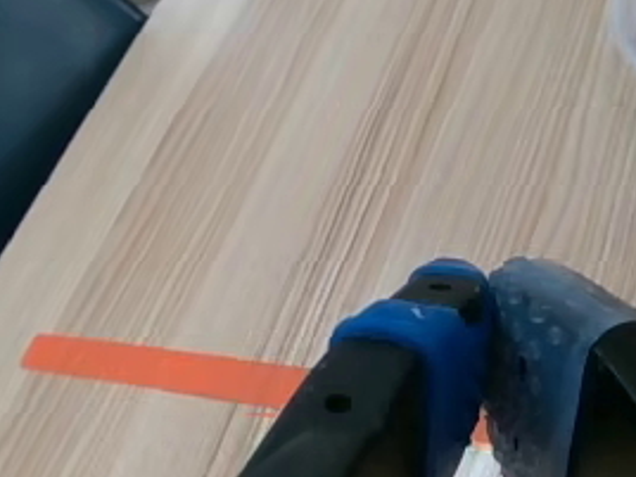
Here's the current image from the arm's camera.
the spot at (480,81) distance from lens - 17.3 inches
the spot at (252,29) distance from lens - 21.9 inches
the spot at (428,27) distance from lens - 19.0 inches
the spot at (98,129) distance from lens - 22.3 inches
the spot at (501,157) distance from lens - 15.8 inches
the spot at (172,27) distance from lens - 23.7 inches
